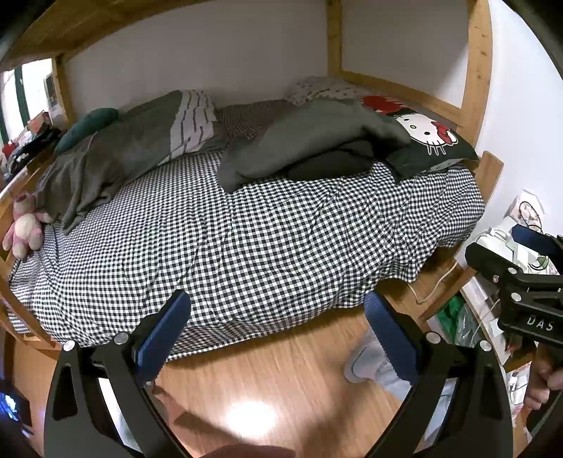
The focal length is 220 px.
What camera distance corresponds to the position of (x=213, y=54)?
36.87 inches

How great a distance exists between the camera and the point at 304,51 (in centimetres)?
104.8
